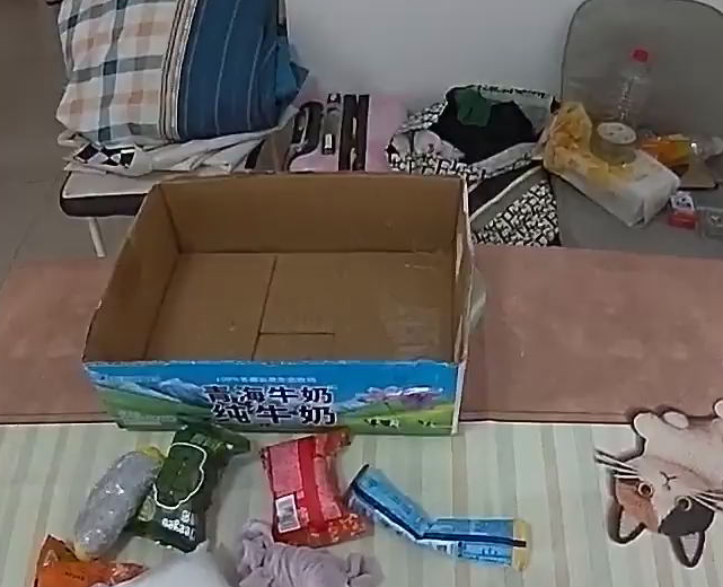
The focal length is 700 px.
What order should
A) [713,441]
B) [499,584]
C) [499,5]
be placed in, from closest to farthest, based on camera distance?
[499,584]
[713,441]
[499,5]

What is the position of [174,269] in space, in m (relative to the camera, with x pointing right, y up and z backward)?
(-0.216, 0.035, -0.790)

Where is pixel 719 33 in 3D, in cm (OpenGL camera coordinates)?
(68.7, 58.0, -123.6)

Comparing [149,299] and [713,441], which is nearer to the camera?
[713,441]

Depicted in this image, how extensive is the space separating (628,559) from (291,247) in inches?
19.34

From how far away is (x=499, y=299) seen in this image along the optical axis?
0.741 metres

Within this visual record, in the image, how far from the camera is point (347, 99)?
145.4cm

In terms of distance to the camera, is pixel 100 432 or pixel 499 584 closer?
pixel 499 584

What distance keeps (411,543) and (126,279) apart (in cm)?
37.5

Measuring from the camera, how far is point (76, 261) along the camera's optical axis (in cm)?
83.3

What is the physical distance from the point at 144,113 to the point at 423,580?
114.2cm

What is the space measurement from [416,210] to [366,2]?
793mm

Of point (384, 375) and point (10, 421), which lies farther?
point (10, 421)

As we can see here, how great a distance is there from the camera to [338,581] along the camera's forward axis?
1.689 ft

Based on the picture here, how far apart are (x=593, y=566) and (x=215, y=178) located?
0.539 m

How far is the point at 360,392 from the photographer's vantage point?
1.880 ft

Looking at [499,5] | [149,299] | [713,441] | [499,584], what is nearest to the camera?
[499,584]

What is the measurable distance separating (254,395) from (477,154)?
0.949 m

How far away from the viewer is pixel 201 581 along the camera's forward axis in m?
0.497

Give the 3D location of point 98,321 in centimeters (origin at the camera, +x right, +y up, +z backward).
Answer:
(-24.1, -1.4, -61.0)

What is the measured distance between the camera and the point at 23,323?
77.0cm

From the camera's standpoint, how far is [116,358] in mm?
644

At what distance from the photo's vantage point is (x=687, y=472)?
0.587 metres
